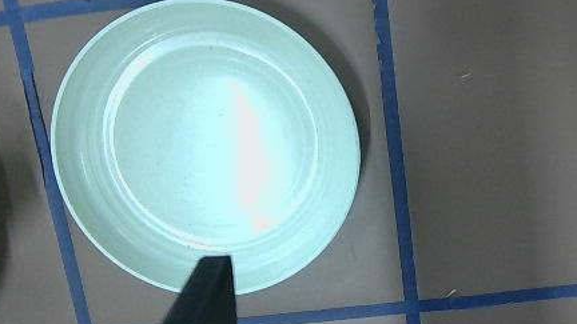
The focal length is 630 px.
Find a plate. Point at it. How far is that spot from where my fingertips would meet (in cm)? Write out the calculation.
Where the fingertips would meet: at (421, 266), depth ~ 15.9 cm
Plate: at (203, 127), depth ~ 41.7 cm
Ahead = object depth - fingertip depth = 41.7 - 15.9 = 25.8 cm
Right of the fingertips ~ -12.7 cm
Down from the fingertips ~ -3.1 cm
Straight-line distance = sqrt(ahead**2 + right**2 + down**2) = sqrt(25.8**2 + (-12.7)**2 + (-3.1)**2) = 28.9 cm
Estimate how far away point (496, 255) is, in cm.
44.1
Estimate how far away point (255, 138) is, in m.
0.418
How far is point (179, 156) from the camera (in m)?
0.421
